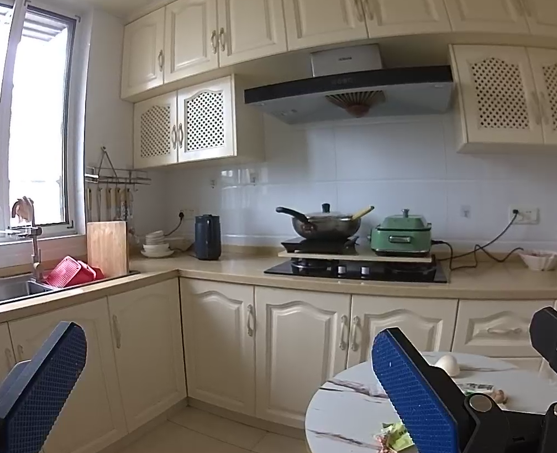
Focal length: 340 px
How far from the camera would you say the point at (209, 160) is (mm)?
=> 1777 millimetres
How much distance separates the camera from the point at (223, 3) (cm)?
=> 148.0 centimetres
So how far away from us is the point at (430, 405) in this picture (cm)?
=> 8.0 centimetres
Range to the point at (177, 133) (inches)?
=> 71.1 inches
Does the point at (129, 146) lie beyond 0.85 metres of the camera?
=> yes
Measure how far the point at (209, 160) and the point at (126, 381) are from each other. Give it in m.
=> 1.166 metres
